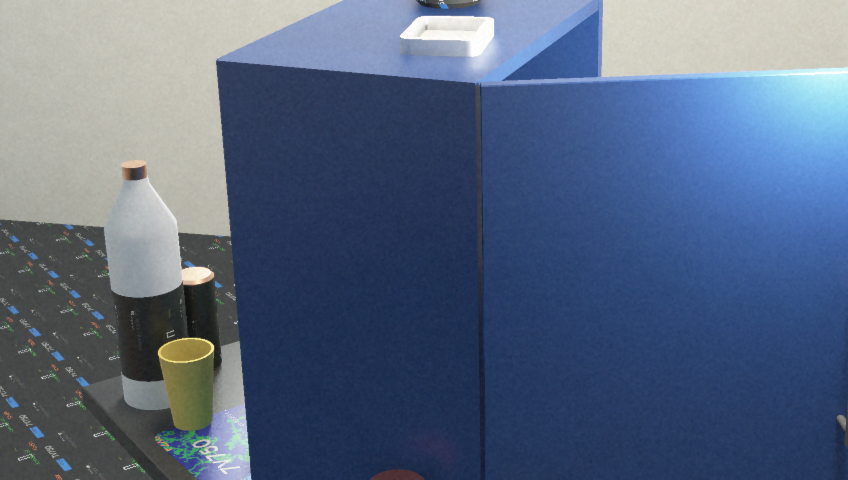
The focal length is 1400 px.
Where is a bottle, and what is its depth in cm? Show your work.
Position in the image: (144, 285)
Edges: (132, 160), (162, 408)
Size in the image = sqrt((162 - 132)^2 + (408 - 160)^2) = 250 px
Actual size: about 31.8 cm
Depth = focal length * actual size / size in the image = 1400 * 31.8 / 250 = 178.1 cm
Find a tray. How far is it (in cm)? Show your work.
Position in the image: (447, 36)
Edges: (400, 36), (492, 36)
Size in the image = 492 - 400 = 92 px
Actual size: about 8.7 cm
Depth = focal length * actual size / size in the image = 1400 * 8.7 / 92 = 132.4 cm
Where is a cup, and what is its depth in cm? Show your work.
Position in the image: (189, 381)
Edges: (186, 338), (186, 430)
Size in the image = 430 - 338 = 92 px
Actual size: about 11.2 cm
Depth = focal length * actual size / size in the image = 1400 * 11.2 / 92 = 170.4 cm
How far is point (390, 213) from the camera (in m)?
1.240
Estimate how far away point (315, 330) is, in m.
1.319
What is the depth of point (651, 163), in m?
1.187
